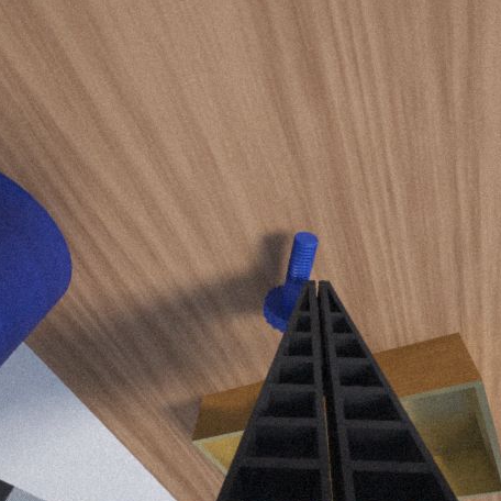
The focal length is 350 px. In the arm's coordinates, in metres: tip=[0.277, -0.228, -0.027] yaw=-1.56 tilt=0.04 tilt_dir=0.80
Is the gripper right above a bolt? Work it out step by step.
Bolt: pixel (293, 284)
Where the gripper would land: (314, 261)
Error right in the image ≈ -0.007 m
Error up in the image ≈ 0.000 m
Image right, in the arm's axes = (cos(yaw), sin(yaw)) = (cos(-1.56), sin(-1.56)) = (0.011, -1.000)
Image up, in the arm's axes = (-sin(yaw), cos(yaw)) = (1.000, 0.011)
Move = error right * image right + error up * image up = -0.007 * (0.011, -1.000) + 0.000 * (1.000, 0.011) = (0.000, 0.007) m
Goal = tip + move = (0.277, -0.228) + (0.000, 0.007) = (0.277, -0.221) m
Distance to move = sqrt(0.000^2 + 0.007^2) = 0.007 m
Lined up (within 0.02 m)? 0.007 < 0.02, so yes
